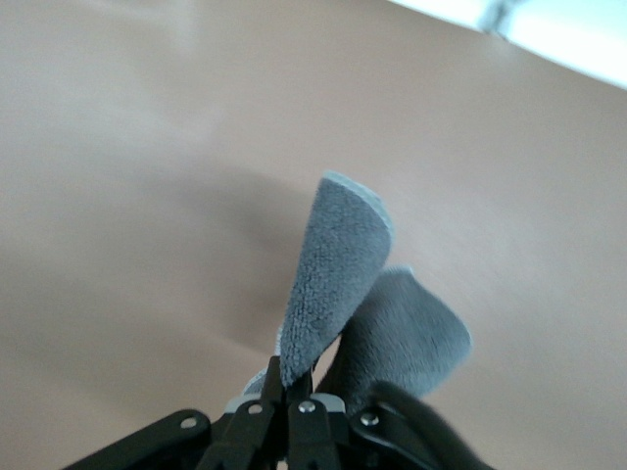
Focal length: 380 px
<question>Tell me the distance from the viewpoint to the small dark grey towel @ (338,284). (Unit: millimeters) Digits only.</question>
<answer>179</answer>
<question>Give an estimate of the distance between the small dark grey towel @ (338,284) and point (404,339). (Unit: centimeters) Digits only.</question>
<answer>5.0</answer>
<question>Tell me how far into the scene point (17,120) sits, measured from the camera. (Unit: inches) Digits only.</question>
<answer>18.2</answer>
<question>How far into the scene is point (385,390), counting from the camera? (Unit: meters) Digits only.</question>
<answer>0.148</answer>
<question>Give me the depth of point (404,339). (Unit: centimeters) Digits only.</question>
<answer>19.7</answer>
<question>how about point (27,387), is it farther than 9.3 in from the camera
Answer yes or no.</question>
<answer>Yes</answer>
